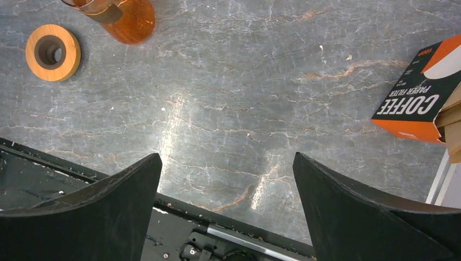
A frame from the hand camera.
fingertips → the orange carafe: 0.316 m
